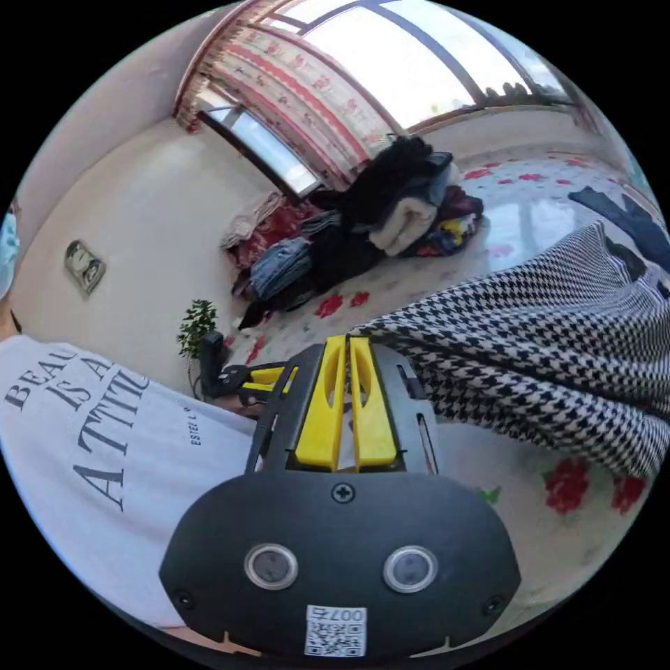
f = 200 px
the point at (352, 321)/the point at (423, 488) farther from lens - the point at (352, 321)
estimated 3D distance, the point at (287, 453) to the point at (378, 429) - 1.3 inches
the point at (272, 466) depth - 2.2 inches
